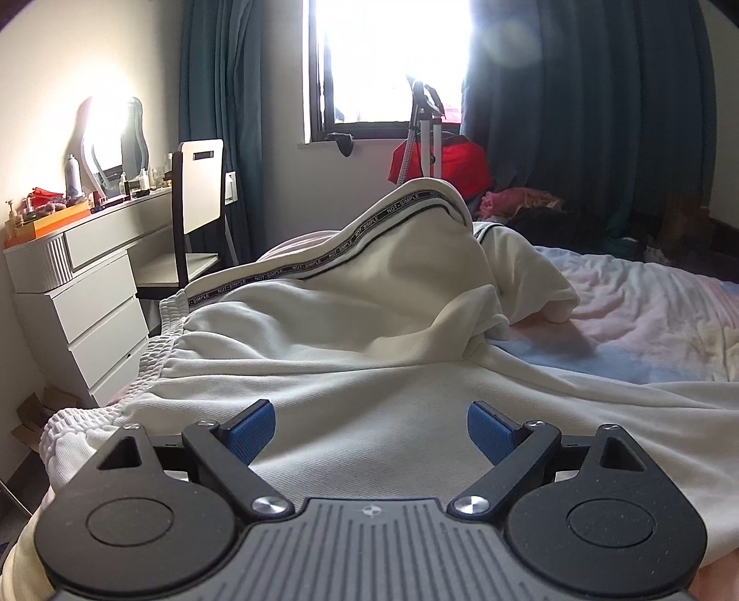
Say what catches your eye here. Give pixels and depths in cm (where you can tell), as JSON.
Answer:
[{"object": "trousers", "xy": [351, 333], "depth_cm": 38.1}, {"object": "window", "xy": [393, 60]}, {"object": "bed", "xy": [647, 315], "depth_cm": 43.4}, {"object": "dresser", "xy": [88, 296], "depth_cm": 80.1}]

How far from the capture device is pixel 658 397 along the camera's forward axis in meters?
0.248

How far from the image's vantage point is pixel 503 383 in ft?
0.920

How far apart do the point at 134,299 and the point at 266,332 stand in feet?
3.269

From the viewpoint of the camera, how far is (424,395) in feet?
0.898

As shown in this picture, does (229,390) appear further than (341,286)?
No

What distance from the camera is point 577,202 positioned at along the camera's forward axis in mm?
1427

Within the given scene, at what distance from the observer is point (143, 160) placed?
1312mm

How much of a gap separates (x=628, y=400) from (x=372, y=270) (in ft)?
1.064

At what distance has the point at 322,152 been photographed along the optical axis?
1702mm

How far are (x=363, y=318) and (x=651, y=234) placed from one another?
1.794 meters

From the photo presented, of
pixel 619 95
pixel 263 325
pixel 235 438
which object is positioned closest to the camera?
pixel 235 438

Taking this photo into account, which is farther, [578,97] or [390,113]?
[390,113]

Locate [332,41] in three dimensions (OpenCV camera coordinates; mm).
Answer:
(-232, -1646, 1487)

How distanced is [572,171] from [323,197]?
134.8 centimetres

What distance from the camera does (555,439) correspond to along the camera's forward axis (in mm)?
84

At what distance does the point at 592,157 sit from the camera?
1.328m

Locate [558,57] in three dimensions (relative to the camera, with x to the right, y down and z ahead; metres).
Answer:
(0.940, -1.343, 1.136)
